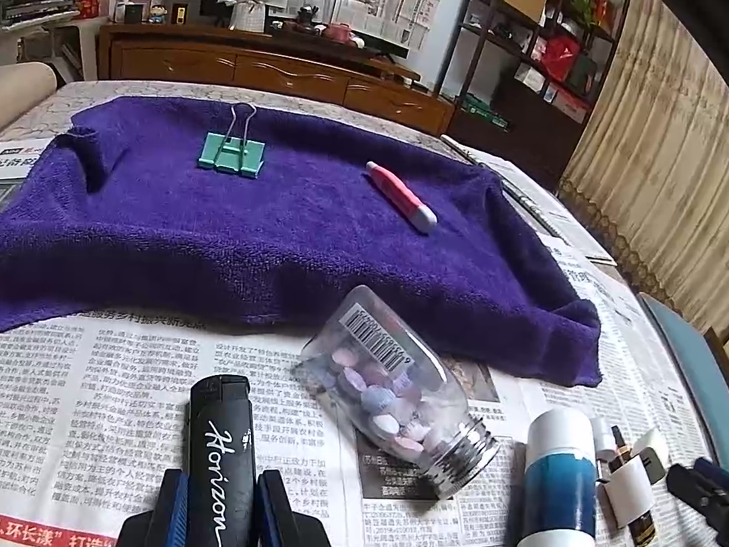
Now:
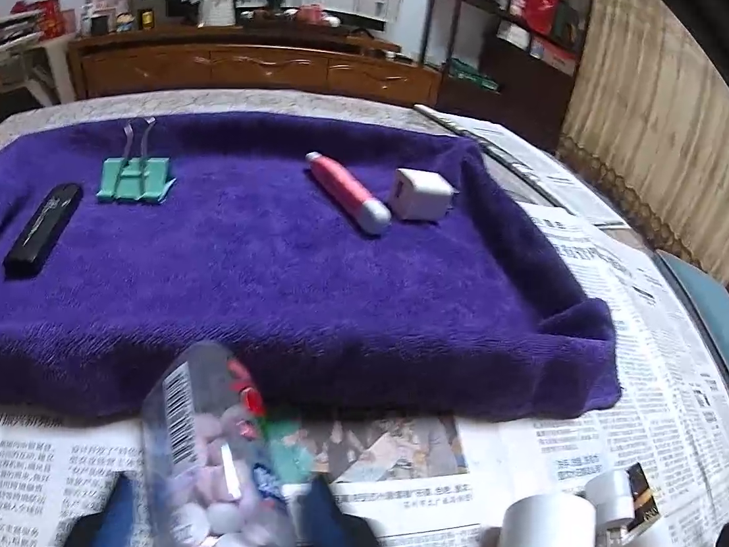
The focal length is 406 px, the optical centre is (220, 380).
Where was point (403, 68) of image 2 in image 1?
[418, 96]
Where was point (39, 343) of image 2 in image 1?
[218, 248]
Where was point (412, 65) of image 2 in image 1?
[427, 94]
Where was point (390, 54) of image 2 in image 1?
[408, 81]
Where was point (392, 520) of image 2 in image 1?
hidden
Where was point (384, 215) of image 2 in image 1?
[433, 219]
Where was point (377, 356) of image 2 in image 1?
[451, 302]
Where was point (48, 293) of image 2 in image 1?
[171, 228]
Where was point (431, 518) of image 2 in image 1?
hidden
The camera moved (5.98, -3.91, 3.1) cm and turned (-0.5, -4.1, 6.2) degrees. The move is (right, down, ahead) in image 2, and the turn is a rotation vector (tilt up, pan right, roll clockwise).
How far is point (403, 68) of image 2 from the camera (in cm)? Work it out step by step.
Match in image 1: (418, 96)
Lens distortion: too large to triangulate
Depth by eye ≈ 138.5 cm
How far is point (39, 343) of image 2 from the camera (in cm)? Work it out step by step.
Match in image 1: (218, 248)
Lens distortion: too large to triangulate
Depth by eye ≈ 11.4 cm
